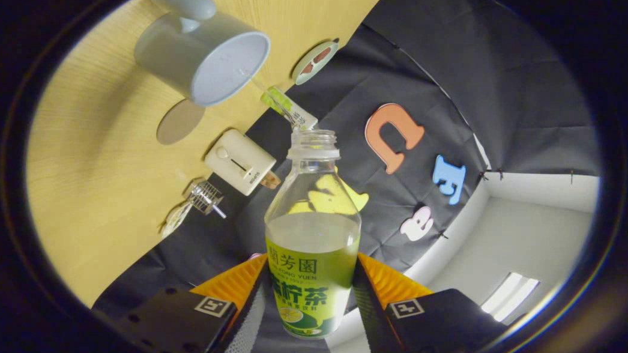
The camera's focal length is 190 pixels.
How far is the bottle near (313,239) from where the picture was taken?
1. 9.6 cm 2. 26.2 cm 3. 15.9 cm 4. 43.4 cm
1.
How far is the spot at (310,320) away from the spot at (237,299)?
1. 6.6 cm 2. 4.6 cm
1.
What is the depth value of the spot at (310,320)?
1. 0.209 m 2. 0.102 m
2.
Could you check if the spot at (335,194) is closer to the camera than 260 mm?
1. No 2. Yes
2.
